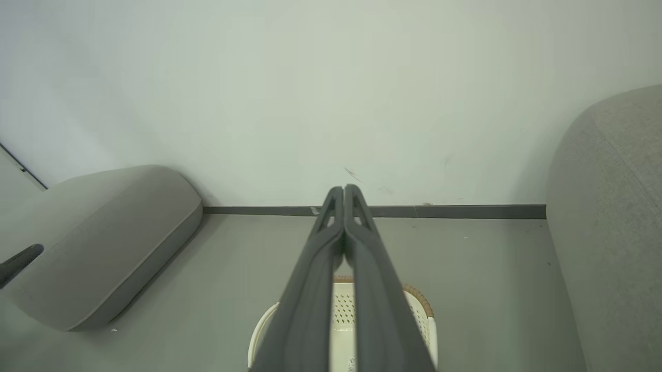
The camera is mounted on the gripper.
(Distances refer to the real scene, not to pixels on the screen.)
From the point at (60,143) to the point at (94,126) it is 20.7 in.
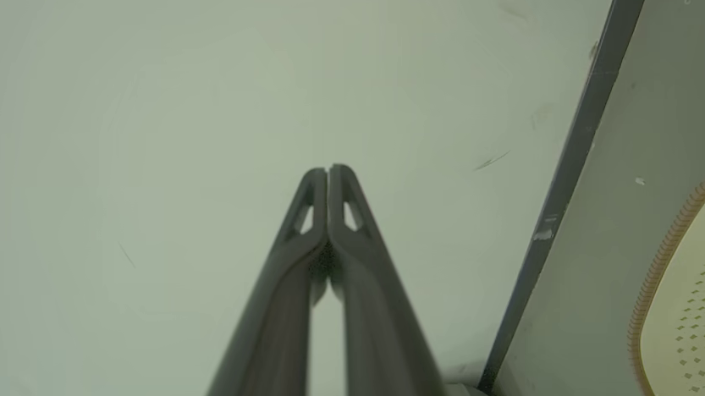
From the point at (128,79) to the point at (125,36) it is 1.7 in.
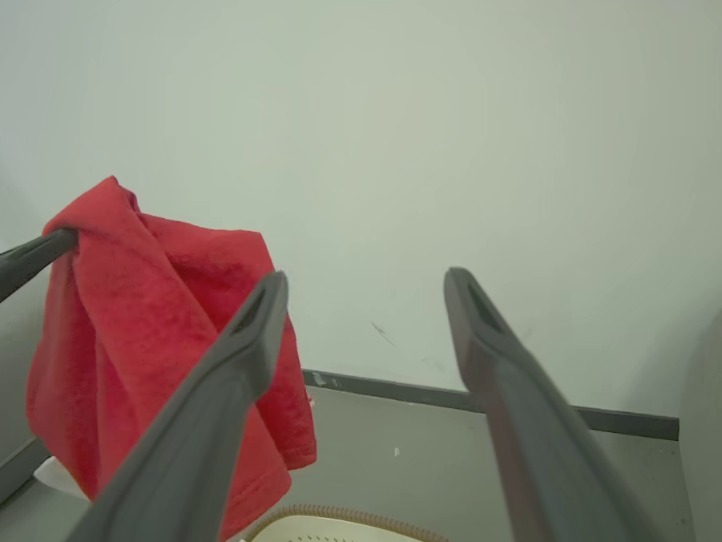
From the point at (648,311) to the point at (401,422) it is 17.3 in.
